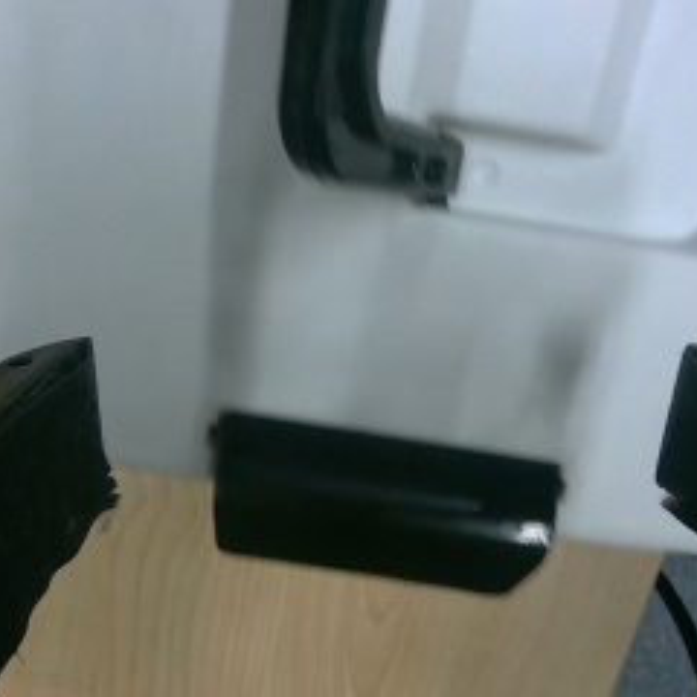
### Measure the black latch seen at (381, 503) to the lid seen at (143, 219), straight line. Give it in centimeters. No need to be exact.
roughly 7 cm

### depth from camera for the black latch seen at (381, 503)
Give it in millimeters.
roughly 124 mm

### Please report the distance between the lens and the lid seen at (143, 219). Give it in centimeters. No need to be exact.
roughly 12 cm

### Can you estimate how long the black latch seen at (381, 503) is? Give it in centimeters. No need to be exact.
roughly 7 cm

